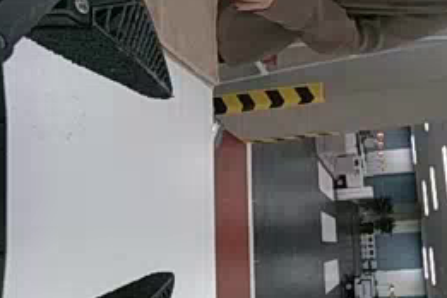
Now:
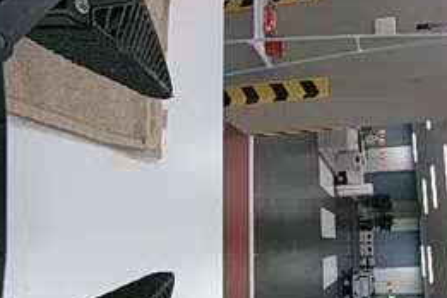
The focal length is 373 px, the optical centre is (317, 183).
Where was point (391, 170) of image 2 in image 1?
[391, 172]
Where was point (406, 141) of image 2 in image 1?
[405, 143]
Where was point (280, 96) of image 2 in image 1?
[275, 103]
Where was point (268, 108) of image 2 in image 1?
[264, 115]
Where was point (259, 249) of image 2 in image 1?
[259, 255]
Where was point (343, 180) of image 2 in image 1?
[342, 184]
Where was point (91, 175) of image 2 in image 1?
[81, 189]
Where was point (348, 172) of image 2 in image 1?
[347, 175]
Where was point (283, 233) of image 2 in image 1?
[283, 239]
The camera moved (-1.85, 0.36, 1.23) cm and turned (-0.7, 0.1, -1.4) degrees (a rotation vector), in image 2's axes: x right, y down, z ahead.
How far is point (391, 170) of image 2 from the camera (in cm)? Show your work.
In image 1: (391, 172)
Lens distortion: small
Without the rotation = (391, 172) rotated by (0.7, -0.1, 1.4) degrees = (391, 169)
Parallax in y = 169 - 170 = -1 px, too small to triangulate
Depth: about 1190.0 cm
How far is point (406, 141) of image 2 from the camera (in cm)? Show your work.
In image 1: (405, 143)
Lens distortion: small
Without the rotation = (405, 143) rotated by (0.7, -0.1, 1.4) degrees = (405, 141)
Parallax in x = 405 - 406 = -1 px, too small to triangulate
Depth: about 1180.9 cm
